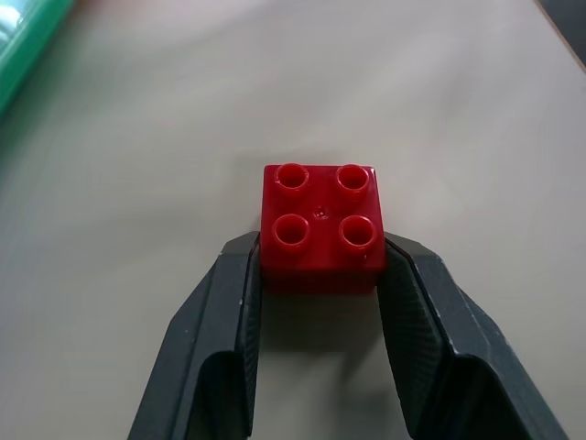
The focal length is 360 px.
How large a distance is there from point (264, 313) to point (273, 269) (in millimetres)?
23

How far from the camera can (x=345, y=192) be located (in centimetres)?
8.6

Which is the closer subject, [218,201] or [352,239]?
[352,239]

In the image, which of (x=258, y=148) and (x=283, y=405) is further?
(x=258, y=148)

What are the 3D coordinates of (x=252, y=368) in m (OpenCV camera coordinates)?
(-0.008, 0.028, 0.069)

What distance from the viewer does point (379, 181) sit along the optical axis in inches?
4.61

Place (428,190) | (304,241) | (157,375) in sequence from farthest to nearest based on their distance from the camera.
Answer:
1. (428,190)
2. (304,241)
3. (157,375)

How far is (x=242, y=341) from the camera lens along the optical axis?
61 millimetres

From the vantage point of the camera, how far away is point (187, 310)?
66 mm

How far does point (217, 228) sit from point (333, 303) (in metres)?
0.04

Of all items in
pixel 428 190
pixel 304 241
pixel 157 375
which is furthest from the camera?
pixel 428 190

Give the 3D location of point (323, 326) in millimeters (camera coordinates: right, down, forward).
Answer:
(8, 29, 98)

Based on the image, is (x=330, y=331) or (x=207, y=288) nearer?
(x=207, y=288)

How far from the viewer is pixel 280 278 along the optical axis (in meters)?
0.09

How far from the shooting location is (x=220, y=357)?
0.193 feet

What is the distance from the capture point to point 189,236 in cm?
11.1

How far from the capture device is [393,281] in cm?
7.9

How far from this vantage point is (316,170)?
9.4 centimetres

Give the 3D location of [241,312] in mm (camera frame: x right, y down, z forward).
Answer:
(-9, 16, 64)

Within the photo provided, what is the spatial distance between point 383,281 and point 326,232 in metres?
0.02

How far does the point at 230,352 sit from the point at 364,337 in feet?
0.16

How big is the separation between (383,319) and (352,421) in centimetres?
2.6

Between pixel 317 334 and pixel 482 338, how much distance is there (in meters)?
0.05
